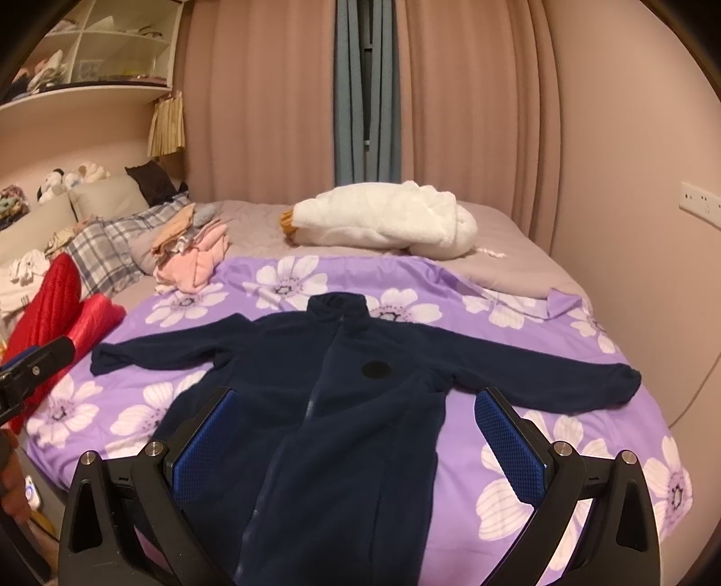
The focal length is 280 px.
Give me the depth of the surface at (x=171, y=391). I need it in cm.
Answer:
Around 40.1 cm
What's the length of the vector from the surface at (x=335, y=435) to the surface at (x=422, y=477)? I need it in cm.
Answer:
Around 11.5 cm
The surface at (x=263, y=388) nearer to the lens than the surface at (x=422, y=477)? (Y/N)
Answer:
N
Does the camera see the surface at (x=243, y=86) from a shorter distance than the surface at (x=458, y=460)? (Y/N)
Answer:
N
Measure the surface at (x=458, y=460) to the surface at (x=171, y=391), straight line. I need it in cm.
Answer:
Around 47.3 cm
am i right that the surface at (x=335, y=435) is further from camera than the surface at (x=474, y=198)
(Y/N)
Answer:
N
